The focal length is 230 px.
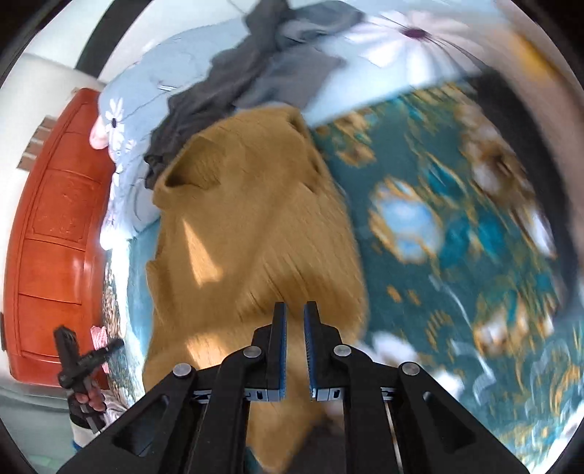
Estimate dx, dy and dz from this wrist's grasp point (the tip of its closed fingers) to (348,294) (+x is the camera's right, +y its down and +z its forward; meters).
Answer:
(0.050, 0.002, 0.066)

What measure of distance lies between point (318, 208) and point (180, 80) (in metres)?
0.836

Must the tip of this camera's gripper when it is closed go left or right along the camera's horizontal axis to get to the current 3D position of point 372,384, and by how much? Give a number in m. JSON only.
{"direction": "right", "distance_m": 0.023}

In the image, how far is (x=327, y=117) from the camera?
26.3 centimetres

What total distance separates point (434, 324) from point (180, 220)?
40.4cm

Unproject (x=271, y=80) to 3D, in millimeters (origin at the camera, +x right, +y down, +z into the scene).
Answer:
(-31, -253, 261)

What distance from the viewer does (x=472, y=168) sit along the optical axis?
0.162m

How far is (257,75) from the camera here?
293 millimetres

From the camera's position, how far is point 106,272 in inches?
29.61

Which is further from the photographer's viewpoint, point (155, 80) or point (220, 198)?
point (155, 80)

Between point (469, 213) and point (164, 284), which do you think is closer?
point (469, 213)

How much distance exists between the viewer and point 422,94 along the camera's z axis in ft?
0.649

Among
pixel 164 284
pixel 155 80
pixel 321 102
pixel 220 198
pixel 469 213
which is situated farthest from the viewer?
pixel 155 80

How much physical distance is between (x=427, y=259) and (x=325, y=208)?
11.0 cm

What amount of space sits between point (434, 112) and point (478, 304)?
0.219m

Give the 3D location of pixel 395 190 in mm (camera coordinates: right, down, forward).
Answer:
(108, -64, 210)

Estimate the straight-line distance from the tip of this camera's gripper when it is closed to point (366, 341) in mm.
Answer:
112

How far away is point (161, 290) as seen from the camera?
1.197 feet

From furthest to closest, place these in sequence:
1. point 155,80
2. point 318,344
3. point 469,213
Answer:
1. point 155,80
2. point 469,213
3. point 318,344

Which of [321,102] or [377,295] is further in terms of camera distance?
[321,102]

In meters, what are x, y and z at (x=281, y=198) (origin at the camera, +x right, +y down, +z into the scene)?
(-0.011, -0.059, 0.247)

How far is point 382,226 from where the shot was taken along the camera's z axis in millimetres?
212

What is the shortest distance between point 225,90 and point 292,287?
0.354m

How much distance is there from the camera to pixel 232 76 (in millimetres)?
330

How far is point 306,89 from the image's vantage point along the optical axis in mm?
237

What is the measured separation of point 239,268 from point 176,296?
16.3 centimetres

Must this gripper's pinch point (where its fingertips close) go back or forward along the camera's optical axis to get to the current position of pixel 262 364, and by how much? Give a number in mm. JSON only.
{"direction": "back", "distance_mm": 58}
